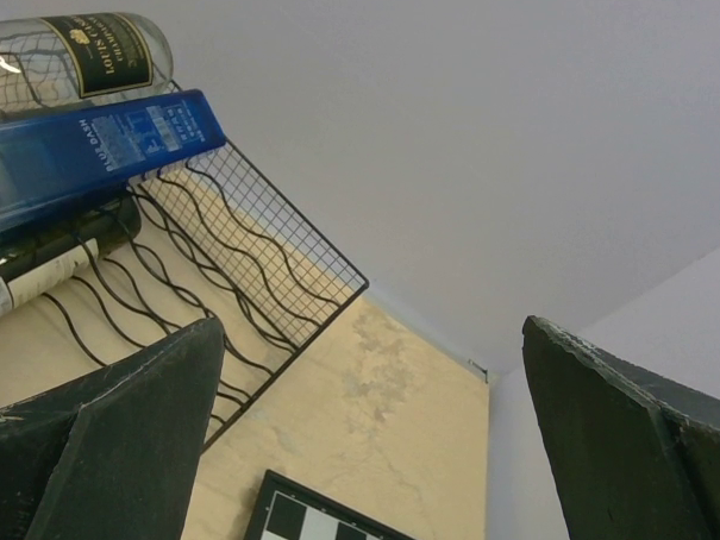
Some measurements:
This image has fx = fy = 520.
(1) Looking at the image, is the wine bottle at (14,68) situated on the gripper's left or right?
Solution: Left.
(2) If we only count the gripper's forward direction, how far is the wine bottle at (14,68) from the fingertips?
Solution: 11.3 inches.
